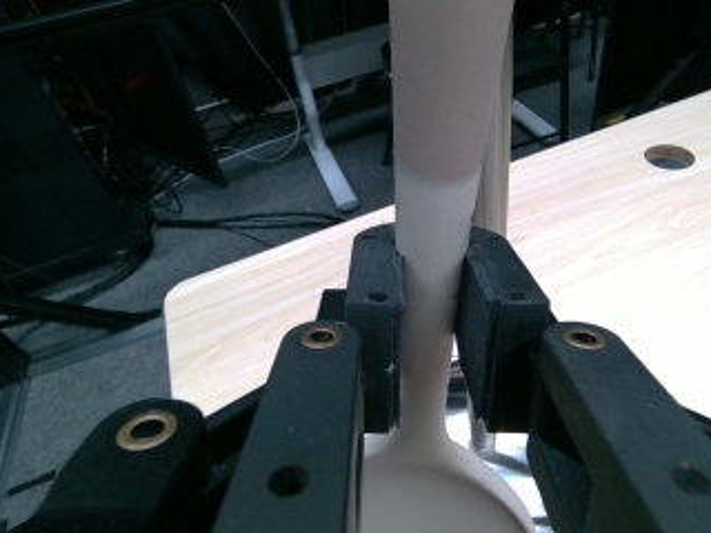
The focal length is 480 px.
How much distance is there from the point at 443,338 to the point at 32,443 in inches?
51.73

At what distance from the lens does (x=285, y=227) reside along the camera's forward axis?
59.38 inches

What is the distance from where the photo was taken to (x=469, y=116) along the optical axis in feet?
0.238

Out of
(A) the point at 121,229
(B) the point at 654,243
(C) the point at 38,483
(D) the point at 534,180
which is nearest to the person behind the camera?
(B) the point at 654,243

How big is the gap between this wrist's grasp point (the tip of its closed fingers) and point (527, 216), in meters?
0.396

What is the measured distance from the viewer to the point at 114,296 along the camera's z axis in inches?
56.05

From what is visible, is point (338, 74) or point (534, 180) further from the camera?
point (338, 74)

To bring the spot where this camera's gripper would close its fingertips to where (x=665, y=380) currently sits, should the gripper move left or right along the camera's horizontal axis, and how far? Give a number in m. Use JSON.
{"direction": "right", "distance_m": 0.204}

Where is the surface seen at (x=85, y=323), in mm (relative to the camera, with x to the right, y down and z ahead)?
(-674, 142, 1261)

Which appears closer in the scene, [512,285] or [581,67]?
[512,285]

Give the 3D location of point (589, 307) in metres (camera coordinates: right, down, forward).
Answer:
(0.193, 0.034, 0.382)

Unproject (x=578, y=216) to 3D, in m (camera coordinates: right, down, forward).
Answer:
(0.220, -0.049, 0.458)

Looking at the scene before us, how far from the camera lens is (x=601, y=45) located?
203.7 centimetres

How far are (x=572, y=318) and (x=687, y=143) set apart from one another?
0.296 m

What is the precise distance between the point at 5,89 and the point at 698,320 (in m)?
1.421

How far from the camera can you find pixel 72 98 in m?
1.616

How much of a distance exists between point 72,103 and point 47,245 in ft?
1.761

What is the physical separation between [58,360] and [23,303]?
0.171 m

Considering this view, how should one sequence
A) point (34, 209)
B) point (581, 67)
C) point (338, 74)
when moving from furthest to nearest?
1. point (581, 67)
2. point (338, 74)
3. point (34, 209)

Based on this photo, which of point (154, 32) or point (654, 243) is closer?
point (654, 243)

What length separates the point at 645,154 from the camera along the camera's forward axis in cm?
51.0

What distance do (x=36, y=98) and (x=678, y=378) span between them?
141.3 centimetres

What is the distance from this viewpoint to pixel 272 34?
1.793 metres

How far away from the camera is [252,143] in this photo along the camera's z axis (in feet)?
6.219

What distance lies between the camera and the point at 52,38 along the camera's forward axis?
0.834m

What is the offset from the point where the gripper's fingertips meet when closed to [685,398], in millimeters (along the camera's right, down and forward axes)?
(211, 90, 206)

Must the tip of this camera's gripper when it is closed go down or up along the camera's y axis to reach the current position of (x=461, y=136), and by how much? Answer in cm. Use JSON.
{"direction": "up", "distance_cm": 2.2}
